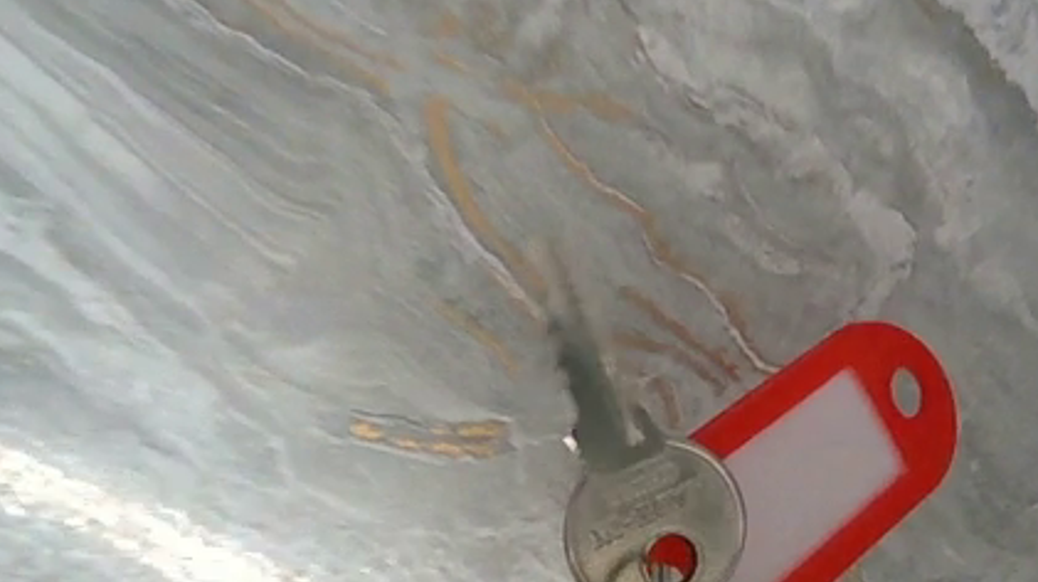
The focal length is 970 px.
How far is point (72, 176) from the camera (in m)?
0.142
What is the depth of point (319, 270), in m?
0.143
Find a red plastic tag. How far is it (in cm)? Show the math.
Position in the image: (824, 452)
Edge pixels: (751, 392), (882, 536)
Span in the image = sqrt((882 - 751)^2 + (536 - 392)^2) = 195 px
True span ≈ 2.5 cm
Depth = focal length * true span / span in the image = 970 * 2.5 / 195 = 12.4 cm
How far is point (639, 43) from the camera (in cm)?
14.3
